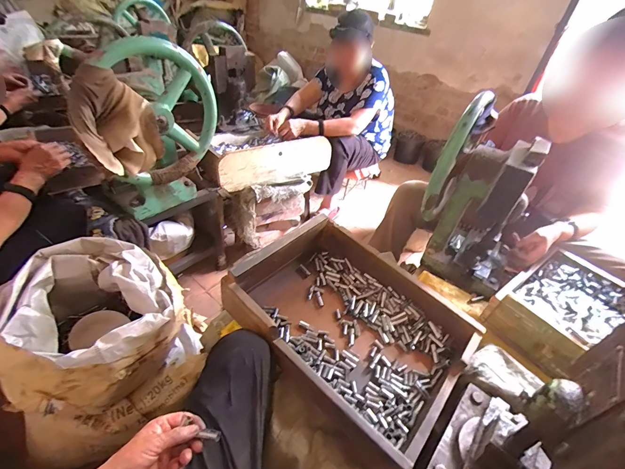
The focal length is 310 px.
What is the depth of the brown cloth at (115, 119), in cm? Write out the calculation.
Endpoints: (72, 77), (162, 157)
Actual size ≈ 27.8 cm
Size in pixels = √((162 − 72)² + (157 − 77)²) = 120 px
Distance from the camera = focal length × actual size / size in pixels = 310 × 27.8 / 120 = 71.8 cm
